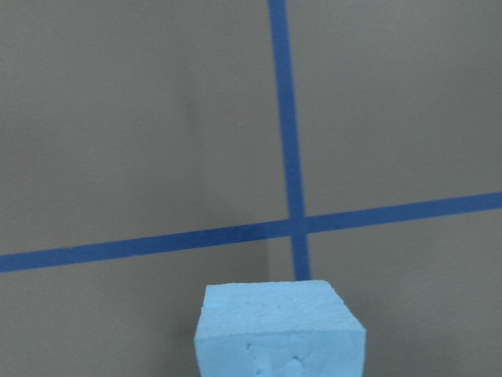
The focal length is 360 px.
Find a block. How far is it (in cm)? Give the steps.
Location: (285, 329)
Edge pixels: (197, 328), (364, 328)
Span in pixels = 364 - 197 = 167 px
Actual span: about 5.3 cm
Distance from the camera = focal length * actual span / span in pixels = 360 * 5.3 / 167 = 11.4 cm
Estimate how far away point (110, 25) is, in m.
0.205
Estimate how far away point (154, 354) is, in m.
0.214
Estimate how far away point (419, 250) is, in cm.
22.1
